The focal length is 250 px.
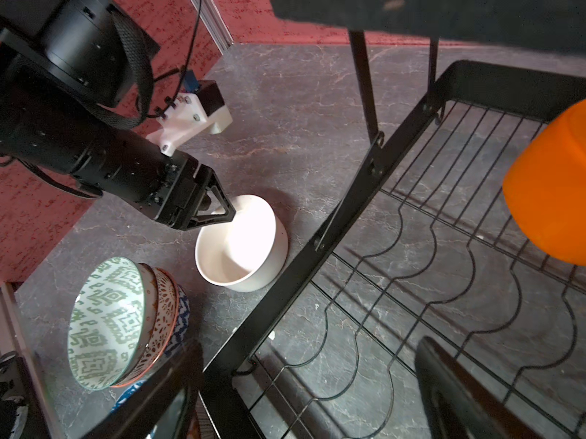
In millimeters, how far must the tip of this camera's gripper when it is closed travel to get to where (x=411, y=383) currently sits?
181

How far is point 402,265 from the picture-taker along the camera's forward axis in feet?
0.853

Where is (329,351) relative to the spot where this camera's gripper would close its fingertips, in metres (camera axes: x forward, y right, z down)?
(0.157, 0.034, 0.077)

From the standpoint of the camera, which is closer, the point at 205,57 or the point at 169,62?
the point at 169,62

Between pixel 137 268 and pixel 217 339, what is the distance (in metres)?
0.120

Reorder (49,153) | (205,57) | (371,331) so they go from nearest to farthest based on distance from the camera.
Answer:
(49,153) → (371,331) → (205,57)

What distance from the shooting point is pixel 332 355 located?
0.250 metres

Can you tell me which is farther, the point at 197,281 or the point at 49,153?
the point at 197,281

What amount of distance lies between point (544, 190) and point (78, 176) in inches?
14.32

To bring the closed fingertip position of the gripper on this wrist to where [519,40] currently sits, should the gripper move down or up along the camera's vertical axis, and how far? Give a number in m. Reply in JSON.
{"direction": "up", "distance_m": 0.084}

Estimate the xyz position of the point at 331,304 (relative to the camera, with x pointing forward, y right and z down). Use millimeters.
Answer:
(266, 42, 85)

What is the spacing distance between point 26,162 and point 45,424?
356 millimetres

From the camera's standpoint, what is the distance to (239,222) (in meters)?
0.349

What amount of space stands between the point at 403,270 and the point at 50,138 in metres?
0.313

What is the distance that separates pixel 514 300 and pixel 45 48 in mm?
392

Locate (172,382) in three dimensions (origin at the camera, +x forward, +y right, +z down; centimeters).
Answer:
(8.0, -3.7, 4.8)

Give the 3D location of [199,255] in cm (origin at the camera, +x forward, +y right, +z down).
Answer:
(30.9, -11.3, 4.1)

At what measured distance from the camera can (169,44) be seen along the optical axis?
0.615 meters

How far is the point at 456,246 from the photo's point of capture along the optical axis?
24.7cm

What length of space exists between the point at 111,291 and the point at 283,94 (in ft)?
1.324

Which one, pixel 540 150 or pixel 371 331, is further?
pixel 371 331

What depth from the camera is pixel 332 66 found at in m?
0.461

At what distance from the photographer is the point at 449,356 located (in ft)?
0.255

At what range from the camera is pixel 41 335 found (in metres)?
0.424

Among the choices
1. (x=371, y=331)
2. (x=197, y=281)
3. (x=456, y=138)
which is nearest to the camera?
(x=371, y=331)

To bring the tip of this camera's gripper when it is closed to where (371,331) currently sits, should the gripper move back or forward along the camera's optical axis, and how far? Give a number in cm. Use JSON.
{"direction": "forward", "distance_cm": 15.0}

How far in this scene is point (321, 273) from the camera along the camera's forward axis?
292mm
